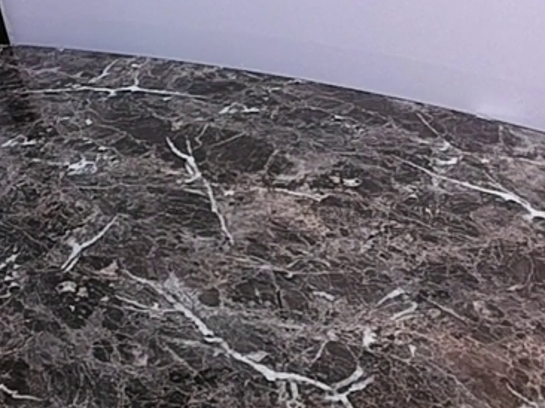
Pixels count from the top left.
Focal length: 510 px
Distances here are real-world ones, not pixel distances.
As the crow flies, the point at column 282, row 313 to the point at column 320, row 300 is 3.0 centimetres.
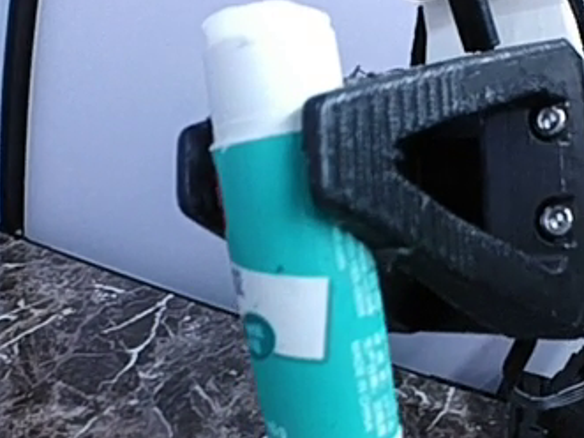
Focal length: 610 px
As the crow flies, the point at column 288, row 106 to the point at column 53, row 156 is 80.4 centimetres.
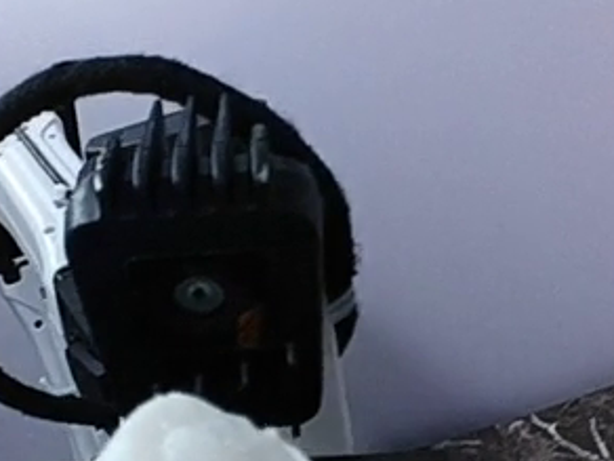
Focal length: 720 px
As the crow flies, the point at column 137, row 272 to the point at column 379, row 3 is 65.1 centimetres.
